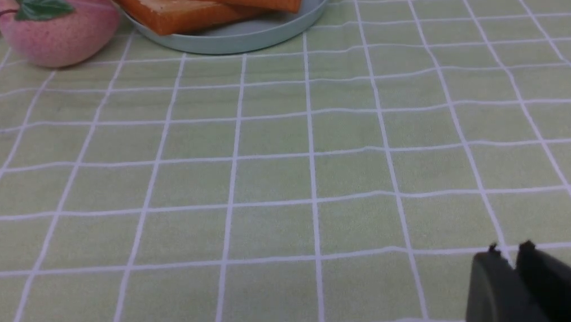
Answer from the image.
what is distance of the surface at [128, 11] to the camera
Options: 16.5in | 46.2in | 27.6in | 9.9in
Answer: 16.5in
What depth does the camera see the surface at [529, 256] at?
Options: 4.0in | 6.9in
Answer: 4.0in
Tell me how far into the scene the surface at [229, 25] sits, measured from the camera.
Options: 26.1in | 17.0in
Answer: 17.0in
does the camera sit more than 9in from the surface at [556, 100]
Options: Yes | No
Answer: Yes
